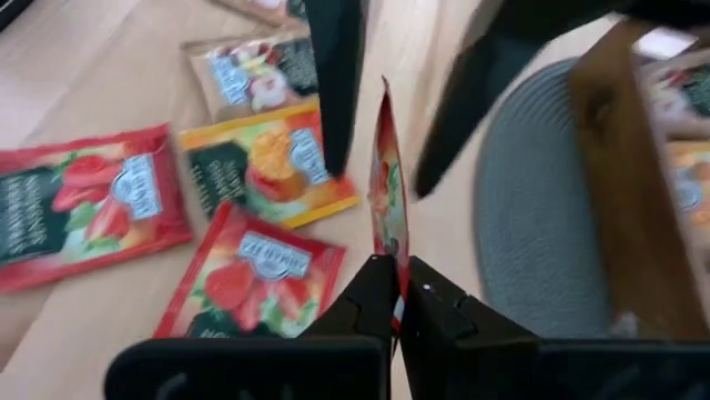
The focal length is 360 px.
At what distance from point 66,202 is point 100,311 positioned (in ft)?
0.165

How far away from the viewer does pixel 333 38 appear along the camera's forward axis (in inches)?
3.89

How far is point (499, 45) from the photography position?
0.309 feet

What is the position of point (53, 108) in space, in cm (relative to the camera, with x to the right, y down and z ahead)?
(-14.8, -4.6, 17.4)

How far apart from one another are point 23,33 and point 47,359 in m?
0.165

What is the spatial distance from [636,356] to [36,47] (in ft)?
0.862

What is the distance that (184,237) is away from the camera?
16.2 centimetres

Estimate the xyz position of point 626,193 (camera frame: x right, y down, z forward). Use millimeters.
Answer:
(158, -4, 209)

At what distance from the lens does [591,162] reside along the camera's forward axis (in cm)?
23.9

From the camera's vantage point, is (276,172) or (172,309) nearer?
(172,309)

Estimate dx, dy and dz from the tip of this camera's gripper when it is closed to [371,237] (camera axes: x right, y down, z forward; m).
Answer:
(-0.003, 0.000, 0.080)

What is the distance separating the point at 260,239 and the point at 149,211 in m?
0.051

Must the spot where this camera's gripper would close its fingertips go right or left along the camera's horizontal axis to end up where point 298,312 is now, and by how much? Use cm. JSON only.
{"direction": "left", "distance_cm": 3.6}

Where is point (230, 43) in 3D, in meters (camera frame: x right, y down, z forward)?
(-0.075, -0.093, 0.212)

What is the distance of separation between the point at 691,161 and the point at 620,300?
0.292 feet

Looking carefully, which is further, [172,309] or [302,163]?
[302,163]

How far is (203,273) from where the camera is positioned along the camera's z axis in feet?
0.518

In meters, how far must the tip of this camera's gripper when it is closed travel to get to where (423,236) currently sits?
0.091

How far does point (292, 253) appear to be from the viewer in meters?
0.169

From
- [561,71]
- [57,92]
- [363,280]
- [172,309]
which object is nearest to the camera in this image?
[363,280]

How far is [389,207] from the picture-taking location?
0.111 metres

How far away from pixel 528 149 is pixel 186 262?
0.710 ft

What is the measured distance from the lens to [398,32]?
25.6 centimetres

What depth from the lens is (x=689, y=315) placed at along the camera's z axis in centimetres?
16.4

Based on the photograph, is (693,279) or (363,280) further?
(693,279)

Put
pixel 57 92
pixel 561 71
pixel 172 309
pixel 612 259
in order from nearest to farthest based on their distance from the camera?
1. pixel 172 309
2. pixel 57 92
3. pixel 612 259
4. pixel 561 71

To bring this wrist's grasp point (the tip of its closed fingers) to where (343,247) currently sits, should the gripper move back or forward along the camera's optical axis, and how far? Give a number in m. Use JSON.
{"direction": "forward", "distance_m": 0.070}
